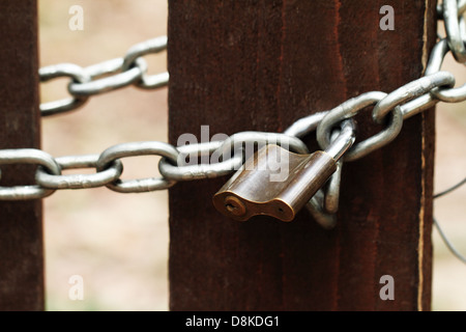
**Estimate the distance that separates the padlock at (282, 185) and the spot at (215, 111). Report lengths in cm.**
5.4 centimeters.

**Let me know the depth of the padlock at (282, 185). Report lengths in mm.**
404 millimeters.

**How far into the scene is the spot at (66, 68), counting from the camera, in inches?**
20.2 inches.

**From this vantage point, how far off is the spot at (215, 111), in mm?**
439 millimeters.

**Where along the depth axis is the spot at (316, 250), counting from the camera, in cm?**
44.6 centimeters.

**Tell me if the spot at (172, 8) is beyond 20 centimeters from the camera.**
Yes.

